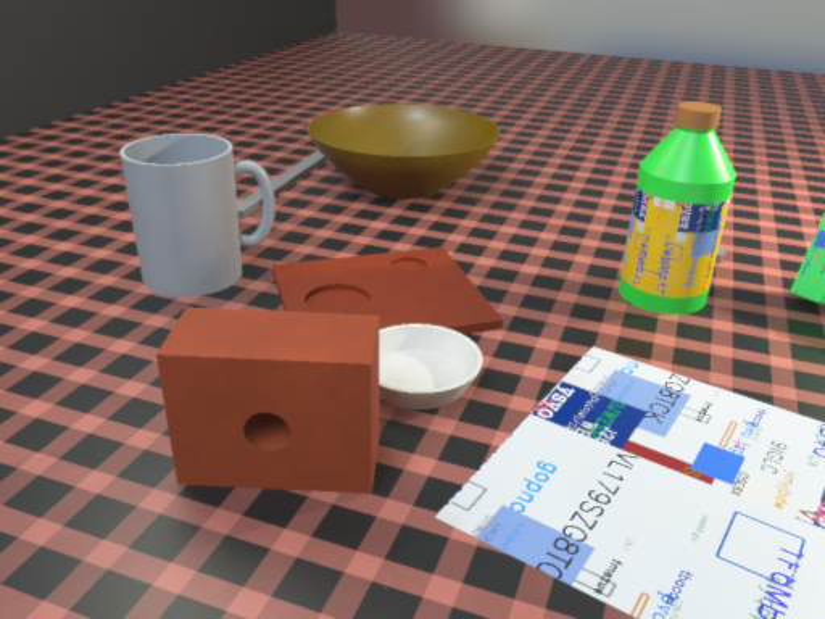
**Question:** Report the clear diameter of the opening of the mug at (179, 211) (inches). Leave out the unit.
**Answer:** 3.1

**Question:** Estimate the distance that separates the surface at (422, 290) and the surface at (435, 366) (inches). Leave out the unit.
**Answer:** 4.1

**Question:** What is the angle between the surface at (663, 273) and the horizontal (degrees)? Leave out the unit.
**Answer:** 90

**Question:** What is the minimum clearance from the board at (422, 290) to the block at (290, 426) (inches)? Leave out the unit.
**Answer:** 3.3

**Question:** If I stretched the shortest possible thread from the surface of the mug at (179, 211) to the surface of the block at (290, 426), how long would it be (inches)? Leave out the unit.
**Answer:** 6.8

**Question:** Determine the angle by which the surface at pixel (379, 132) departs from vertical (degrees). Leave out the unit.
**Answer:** 42

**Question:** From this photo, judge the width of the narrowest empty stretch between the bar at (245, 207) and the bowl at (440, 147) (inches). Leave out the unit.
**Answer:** 1.7

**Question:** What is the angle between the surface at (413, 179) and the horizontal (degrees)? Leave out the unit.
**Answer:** 46

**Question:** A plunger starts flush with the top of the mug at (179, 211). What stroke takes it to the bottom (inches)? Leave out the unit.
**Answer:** 4.0

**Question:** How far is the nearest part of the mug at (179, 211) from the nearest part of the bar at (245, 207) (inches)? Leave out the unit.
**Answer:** 3.4

